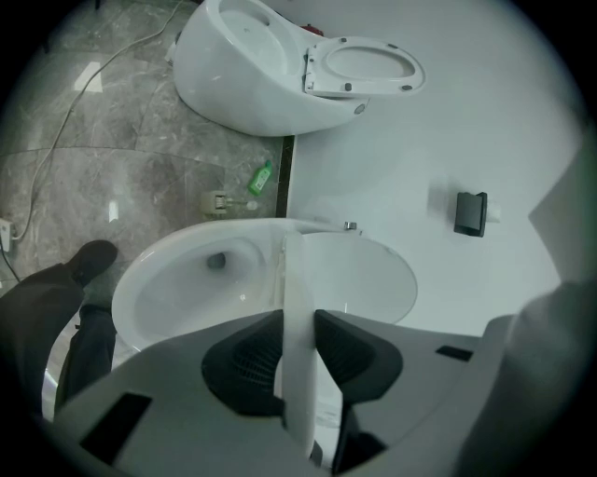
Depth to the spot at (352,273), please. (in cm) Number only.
43.0
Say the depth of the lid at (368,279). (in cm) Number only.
41.4
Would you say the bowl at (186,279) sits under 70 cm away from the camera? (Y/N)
Y
